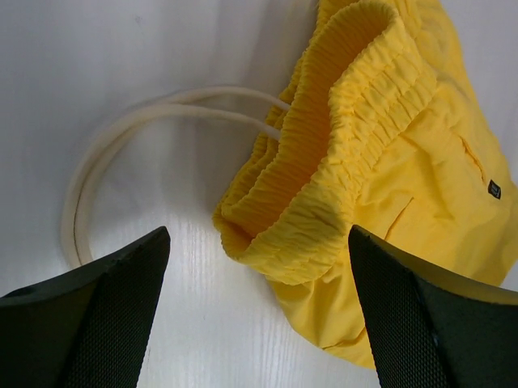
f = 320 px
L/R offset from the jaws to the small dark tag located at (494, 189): Right: 24.1 centimetres
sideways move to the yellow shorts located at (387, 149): Right: 6.9 centimetres
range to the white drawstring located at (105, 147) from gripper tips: 7.9 centimetres
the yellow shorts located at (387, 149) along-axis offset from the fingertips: 4.0 centimetres
